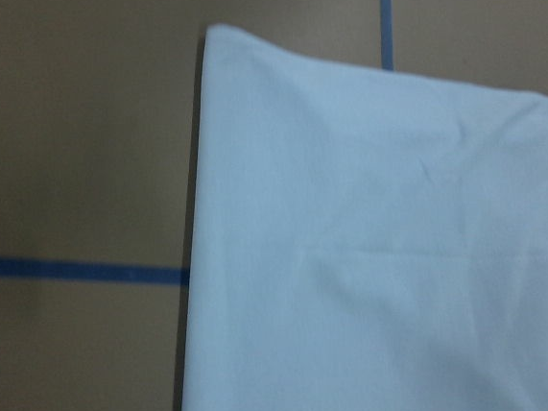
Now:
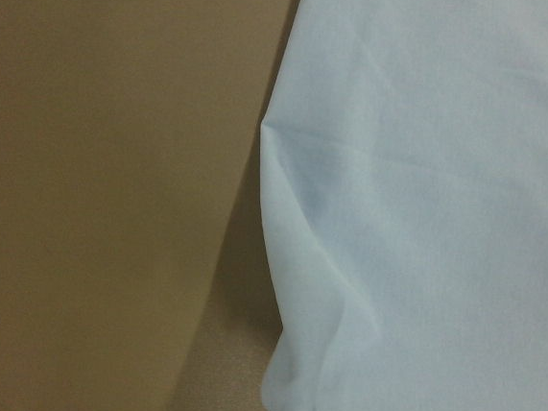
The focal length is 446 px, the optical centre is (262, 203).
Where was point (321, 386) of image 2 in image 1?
out of view
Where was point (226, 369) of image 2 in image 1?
out of view
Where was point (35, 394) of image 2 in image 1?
out of view
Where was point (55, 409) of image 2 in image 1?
out of view
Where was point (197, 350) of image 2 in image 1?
out of view
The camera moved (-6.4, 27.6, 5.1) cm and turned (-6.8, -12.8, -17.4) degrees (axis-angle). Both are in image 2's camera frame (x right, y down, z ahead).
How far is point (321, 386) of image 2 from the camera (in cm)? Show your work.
Same point in image 1: out of view, so can't triangulate
Depth by eye: about 19.3 cm
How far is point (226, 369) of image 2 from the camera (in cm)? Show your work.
Same point in image 1: out of view, so can't triangulate
Depth by eye: about 19.3 cm
